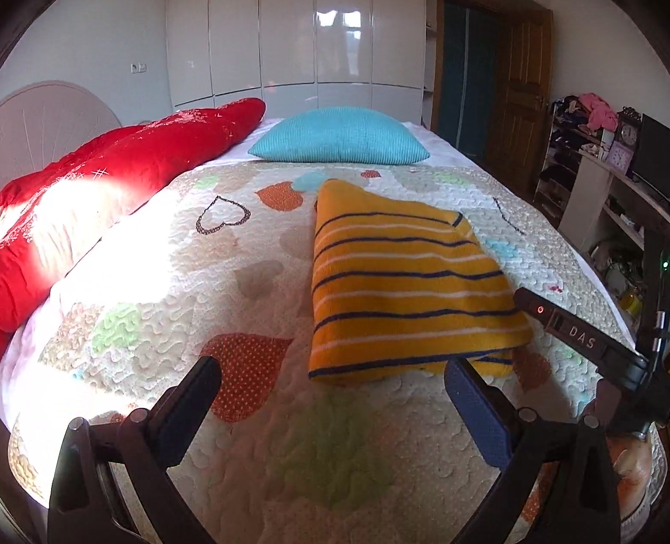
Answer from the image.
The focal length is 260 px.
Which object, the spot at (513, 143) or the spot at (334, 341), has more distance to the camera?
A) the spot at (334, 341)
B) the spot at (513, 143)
B
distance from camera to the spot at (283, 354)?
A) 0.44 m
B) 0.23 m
B
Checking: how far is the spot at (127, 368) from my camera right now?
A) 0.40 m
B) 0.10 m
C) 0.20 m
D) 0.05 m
C
